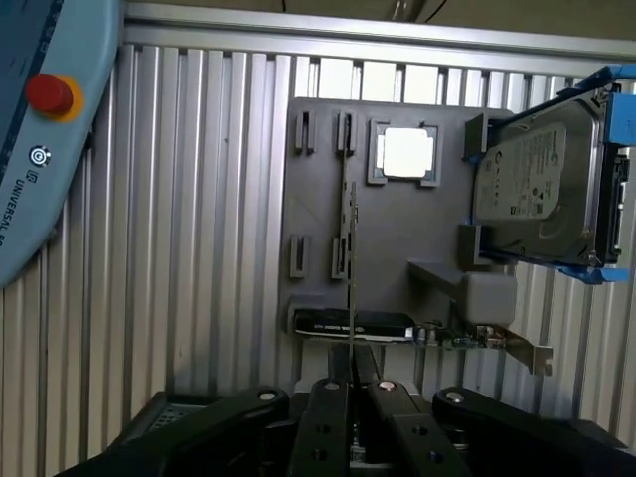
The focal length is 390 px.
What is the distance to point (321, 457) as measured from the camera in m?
0.077

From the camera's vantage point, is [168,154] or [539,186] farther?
[168,154]

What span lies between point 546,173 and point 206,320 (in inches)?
11.86

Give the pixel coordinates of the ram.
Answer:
(350,260)

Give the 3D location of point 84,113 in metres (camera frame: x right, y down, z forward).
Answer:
(-0.186, -0.104, 0.311)

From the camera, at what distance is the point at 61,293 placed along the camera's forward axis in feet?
1.178

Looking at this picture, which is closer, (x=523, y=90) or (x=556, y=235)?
(x=556, y=235)

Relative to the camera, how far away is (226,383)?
1.215 feet

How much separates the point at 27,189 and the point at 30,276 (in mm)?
90

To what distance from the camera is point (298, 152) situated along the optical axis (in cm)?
35.4

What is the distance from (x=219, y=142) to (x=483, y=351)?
1.047 ft

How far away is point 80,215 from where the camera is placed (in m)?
0.356

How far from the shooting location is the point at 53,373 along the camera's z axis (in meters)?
0.363

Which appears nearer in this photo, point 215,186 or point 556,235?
point 556,235

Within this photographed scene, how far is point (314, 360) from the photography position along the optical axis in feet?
1.221

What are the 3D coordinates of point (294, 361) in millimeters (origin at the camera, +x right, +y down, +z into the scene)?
(-22, 113, 375)

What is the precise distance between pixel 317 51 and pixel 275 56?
0.126 feet

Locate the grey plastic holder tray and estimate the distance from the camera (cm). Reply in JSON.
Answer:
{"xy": [397, 249], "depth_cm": 35.9}

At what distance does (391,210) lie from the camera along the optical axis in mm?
357
